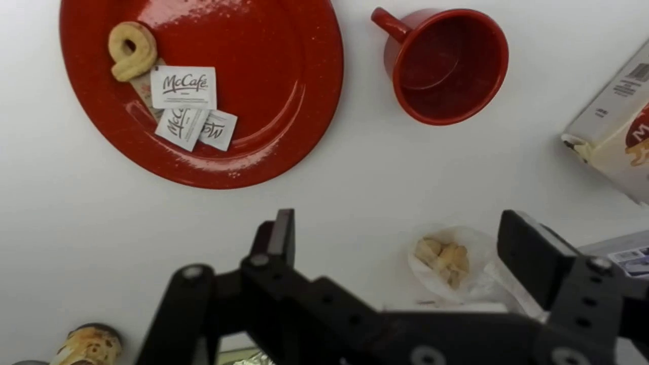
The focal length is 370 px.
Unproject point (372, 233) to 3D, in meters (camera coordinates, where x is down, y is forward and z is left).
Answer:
(0.064, 0.476, -0.061)

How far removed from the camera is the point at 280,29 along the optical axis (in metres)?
0.353

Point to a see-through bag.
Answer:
(476, 249)

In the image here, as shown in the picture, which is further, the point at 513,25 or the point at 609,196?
the point at 609,196

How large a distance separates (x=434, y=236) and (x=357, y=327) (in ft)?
1.360

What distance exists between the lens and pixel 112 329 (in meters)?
0.544

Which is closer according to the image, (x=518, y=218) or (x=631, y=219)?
(x=518, y=218)

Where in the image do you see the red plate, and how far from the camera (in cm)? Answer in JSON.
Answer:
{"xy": [269, 56], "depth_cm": 36.6}

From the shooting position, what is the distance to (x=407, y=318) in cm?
9.2

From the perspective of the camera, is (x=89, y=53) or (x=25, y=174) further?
(x=25, y=174)

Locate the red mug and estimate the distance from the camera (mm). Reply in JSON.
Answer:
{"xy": [448, 69], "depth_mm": 371}

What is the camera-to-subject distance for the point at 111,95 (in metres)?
0.369

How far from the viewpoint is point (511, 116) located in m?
0.404

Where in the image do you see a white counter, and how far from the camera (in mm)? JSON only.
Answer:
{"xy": [365, 172], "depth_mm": 433}

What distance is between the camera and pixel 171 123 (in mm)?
388

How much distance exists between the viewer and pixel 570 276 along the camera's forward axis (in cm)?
11.0

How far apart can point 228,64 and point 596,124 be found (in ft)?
1.199

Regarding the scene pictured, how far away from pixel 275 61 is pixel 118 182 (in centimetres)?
23.1

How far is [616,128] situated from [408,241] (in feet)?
0.813

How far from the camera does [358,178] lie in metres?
0.436

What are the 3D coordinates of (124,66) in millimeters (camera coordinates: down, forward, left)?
(-111, 349, 188)

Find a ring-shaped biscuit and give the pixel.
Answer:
[141, 53]
